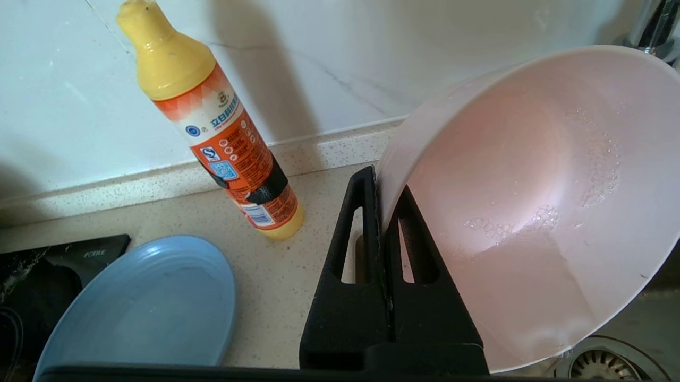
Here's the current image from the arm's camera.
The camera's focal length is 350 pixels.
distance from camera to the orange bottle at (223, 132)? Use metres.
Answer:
Roughly 0.274 m.
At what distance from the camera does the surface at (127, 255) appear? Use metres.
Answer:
It's roughly 0.398 m from the lens.
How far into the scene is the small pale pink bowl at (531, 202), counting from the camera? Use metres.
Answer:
0.181 m.
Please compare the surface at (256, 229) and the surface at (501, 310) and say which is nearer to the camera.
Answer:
The surface at (501, 310), by the look of it.
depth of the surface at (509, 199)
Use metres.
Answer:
Around 0.181 m.
